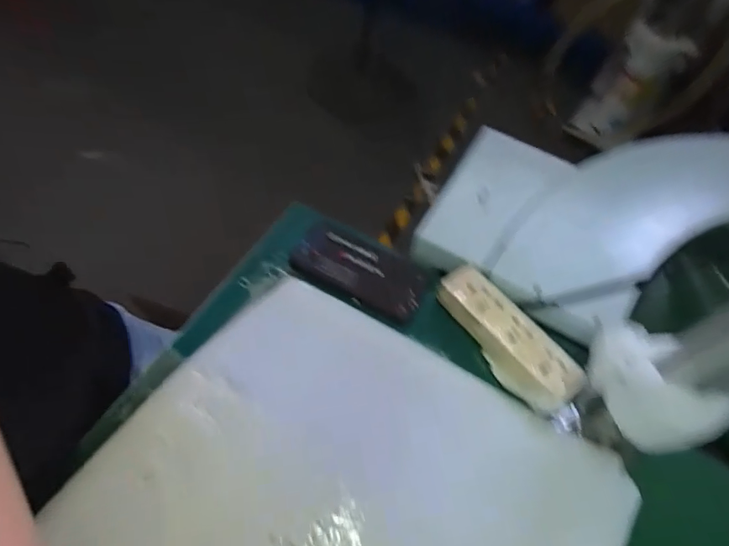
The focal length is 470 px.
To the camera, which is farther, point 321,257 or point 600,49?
point 600,49

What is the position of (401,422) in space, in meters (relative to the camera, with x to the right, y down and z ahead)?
(0.035, 0.141, 0.448)

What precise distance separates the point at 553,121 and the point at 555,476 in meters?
1.96

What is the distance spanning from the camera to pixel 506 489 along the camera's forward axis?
426 mm

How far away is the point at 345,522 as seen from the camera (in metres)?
0.41

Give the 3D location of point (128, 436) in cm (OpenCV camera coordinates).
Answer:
(-21.0, 14.5, 41.6)

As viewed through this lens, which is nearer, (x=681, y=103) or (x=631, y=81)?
(x=681, y=103)

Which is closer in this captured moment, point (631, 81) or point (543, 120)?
point (631, 81)

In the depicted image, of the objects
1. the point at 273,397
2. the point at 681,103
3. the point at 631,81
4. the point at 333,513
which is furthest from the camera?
the point at 631,81

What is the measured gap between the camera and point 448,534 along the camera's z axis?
0.41m

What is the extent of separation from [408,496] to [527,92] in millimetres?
1992

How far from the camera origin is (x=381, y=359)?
469 millimetres

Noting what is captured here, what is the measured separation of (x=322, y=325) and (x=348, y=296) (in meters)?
0.06

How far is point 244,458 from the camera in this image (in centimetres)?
43.0

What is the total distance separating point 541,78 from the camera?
195.2cm

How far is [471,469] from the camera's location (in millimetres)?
434

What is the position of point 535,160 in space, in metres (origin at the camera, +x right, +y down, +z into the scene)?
(0.235, -0.155, 0.648)

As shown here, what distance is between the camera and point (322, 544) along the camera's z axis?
398 mm

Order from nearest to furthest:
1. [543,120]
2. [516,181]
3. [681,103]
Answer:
[516,181] < [681,103] < [543,120]

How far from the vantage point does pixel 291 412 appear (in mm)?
450

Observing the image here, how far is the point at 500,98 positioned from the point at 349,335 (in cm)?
193.1

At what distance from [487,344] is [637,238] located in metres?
0.32

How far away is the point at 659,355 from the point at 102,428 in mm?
493
